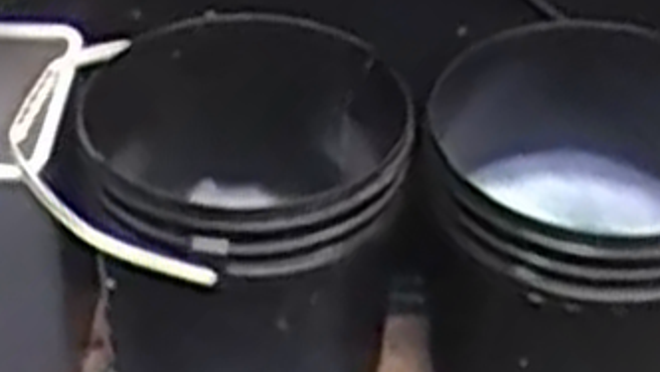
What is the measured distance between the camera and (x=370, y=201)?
4.450 ft

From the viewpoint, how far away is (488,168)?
5.151 ft

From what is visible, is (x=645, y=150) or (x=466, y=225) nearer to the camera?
(x=466, y=225)

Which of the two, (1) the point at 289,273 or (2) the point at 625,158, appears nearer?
(1) the point at 289,273

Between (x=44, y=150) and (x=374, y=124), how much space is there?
0.32 m

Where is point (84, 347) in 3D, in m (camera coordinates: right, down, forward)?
(-0.256, 0.169, 1.608)

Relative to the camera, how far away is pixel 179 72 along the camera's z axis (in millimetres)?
1483

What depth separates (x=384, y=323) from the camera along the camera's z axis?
1604 millimetres

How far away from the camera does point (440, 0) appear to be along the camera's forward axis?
56.12 inches

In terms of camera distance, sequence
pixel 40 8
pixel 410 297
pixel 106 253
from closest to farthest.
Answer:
1. pixel 106 253
2. pixel 40 8
3. pixel 410 297

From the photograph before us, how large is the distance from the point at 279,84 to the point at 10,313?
392 mm

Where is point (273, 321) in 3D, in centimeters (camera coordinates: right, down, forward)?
(-5.0, 11.8, 135.4)

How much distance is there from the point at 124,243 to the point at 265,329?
0.518 ft

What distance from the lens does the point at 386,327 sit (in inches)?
63.19

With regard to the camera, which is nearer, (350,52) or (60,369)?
(350,52)

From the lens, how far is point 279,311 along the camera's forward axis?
4.418 feet

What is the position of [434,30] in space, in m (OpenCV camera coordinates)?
(0.096, -0.144, 1.440)

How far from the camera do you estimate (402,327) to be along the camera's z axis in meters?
1.60

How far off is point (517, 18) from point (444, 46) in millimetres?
74

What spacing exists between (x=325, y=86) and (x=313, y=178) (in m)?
0.10

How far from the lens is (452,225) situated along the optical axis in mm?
1330

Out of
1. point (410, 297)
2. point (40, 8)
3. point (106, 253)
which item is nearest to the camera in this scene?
point (106, 253)

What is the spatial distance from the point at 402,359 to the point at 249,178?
9.91 inches
